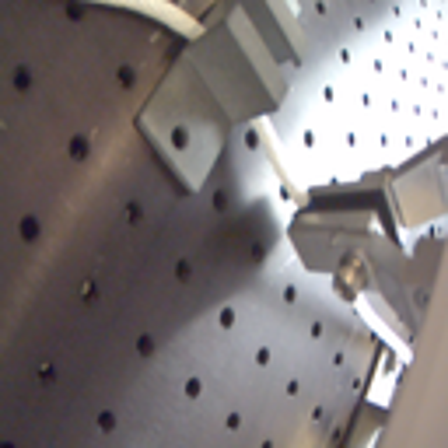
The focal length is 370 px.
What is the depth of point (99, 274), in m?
0.11
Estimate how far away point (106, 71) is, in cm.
11.2
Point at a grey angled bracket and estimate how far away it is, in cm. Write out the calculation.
Position in the image: (232, 75)
Edge pixels: (188, 51), (254, 113)
Apparent span = √((254 - 188)² + (113 - 51)²) = 91 px
Real span ≈ 2.9 cm
Distance = focal length · real span / apparent span = 370 · 2.9 / 91 = 11.8 cm
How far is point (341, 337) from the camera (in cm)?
18.5
